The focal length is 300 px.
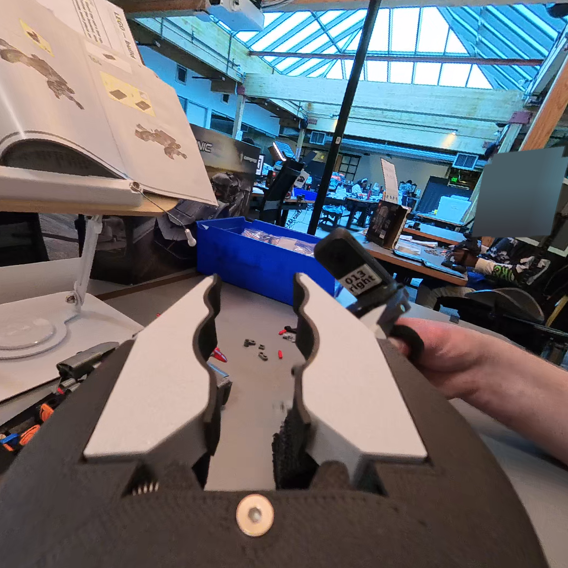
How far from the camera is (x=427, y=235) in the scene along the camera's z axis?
9.027 feet

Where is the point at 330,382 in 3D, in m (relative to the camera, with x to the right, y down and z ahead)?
(0.012, 0.026, 0.078)

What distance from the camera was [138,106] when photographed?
1.182 ft

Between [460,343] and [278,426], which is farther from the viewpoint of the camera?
[460,343]

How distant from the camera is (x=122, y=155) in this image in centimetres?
30.4

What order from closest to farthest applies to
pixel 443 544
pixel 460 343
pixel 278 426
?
pixel 443 544 < pixel 278 426 < pixel 460 343

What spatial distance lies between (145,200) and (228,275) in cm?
28.1

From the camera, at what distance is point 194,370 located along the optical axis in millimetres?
78

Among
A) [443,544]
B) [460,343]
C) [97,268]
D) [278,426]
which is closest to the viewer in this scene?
[443,544]

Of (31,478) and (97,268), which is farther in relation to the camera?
(97,268)

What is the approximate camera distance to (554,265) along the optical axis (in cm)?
195.3

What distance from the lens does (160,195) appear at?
34.0 cm

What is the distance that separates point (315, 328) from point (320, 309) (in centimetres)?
1.1

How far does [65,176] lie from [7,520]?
27.2cm

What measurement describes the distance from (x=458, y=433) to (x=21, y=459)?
0.092 m

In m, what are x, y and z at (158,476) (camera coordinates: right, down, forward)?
(-0.027, 0.042, 0.059)

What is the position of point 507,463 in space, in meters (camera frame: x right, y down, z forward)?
(0.227, 0.186, 0.316)

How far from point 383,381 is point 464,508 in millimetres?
30

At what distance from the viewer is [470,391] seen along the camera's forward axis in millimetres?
325

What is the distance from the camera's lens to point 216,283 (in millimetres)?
122

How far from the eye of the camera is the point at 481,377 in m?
0.319

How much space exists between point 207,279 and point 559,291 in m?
2.316
